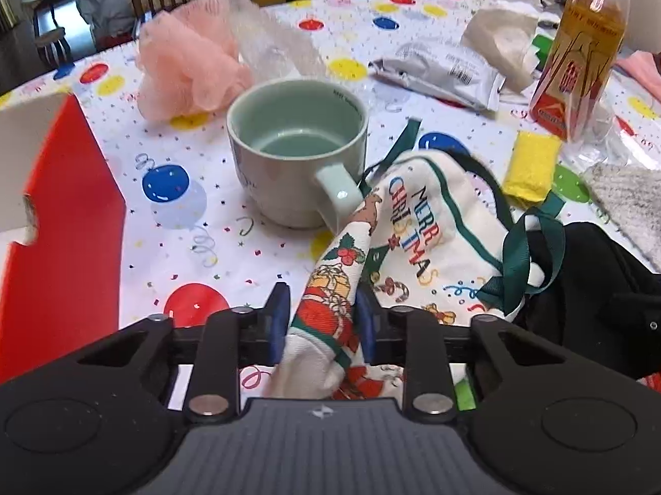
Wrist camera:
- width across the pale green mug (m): 0.075
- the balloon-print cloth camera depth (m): 0.246
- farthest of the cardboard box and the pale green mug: pale green mug
